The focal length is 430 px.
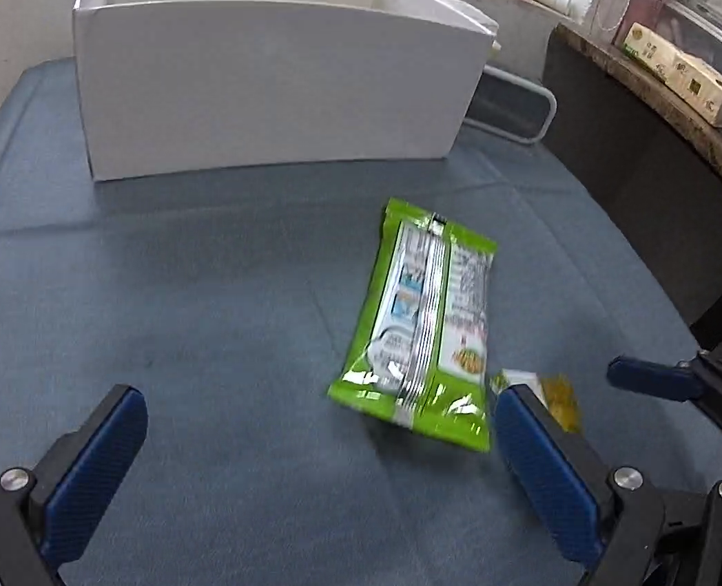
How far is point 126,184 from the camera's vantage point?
0.773 ft

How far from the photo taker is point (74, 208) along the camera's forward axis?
8.34 inches

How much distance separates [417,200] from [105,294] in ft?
0.702

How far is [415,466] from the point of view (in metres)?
0.177

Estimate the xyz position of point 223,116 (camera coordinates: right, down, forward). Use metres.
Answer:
(-0.084, -0.109, 0.236)

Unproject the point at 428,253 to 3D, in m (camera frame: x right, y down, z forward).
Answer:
(0.040, -0.023, 0.245)

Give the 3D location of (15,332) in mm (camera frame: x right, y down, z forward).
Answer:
(-167, 23, 155)

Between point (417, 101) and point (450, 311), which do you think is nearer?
point (450, 311)

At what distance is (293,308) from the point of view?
0.213 meters

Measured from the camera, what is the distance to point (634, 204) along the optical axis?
1.125 m

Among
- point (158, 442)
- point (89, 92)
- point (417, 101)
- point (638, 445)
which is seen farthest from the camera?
point (417, 101)

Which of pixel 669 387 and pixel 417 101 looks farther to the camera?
pixel 417 101

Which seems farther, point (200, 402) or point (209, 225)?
point (209, 225)

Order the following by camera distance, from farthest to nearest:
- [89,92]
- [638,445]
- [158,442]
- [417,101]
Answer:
[417,101], [638,445], [89,92], [158,442]

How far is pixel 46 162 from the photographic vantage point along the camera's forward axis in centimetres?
22.9

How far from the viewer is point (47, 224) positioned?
19.9 cm

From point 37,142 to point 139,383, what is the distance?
227mm

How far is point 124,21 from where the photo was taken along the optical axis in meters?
0.160

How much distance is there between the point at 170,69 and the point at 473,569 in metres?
0.294

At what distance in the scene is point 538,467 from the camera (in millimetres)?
88

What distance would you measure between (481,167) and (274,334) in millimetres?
251

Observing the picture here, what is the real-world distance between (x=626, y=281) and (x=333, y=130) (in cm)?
27.0

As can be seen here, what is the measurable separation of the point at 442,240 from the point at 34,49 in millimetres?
536
